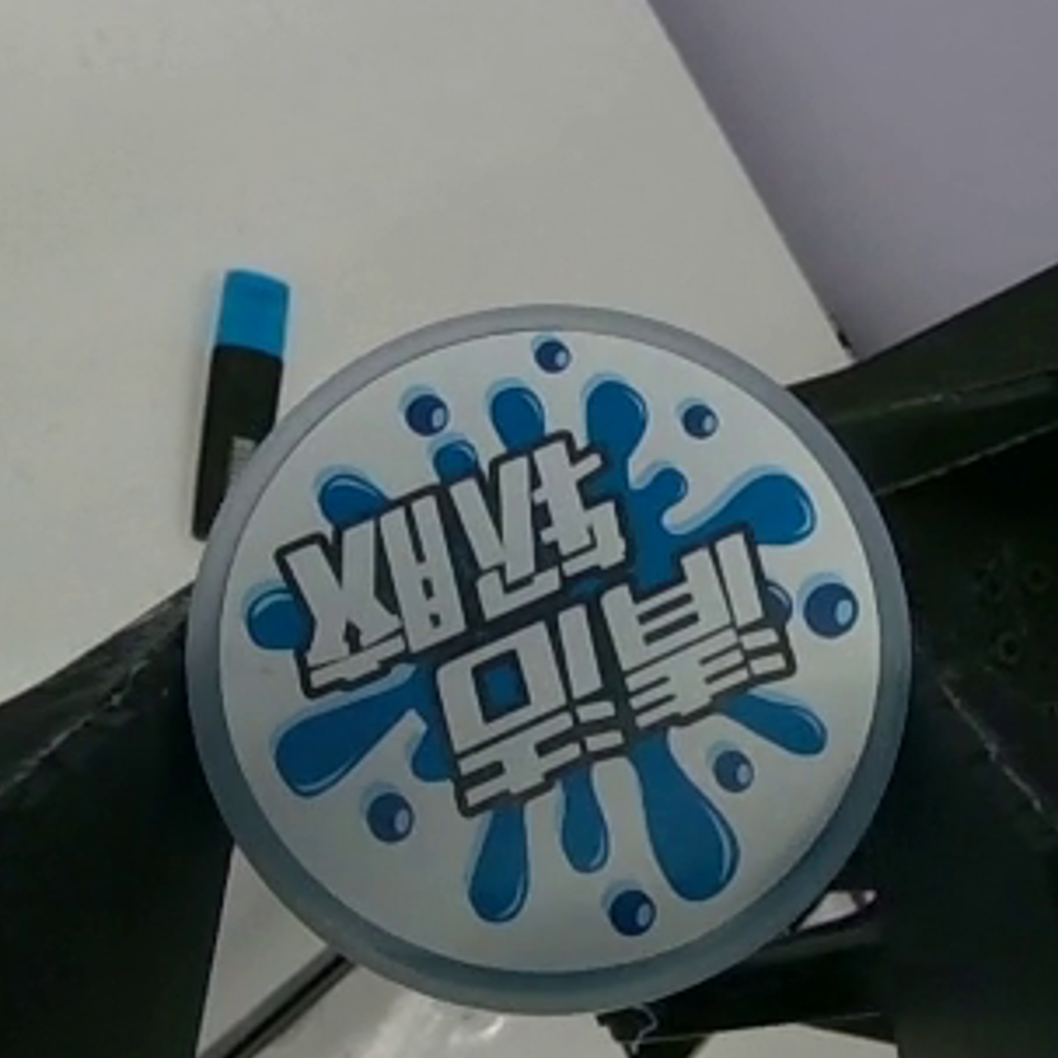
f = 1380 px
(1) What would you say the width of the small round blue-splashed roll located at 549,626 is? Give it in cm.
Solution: 6.3
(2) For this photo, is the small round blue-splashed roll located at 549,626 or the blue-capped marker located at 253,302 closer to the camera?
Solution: small round blue-splashed roll
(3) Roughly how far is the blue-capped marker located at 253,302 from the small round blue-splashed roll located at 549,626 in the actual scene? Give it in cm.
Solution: 42.7
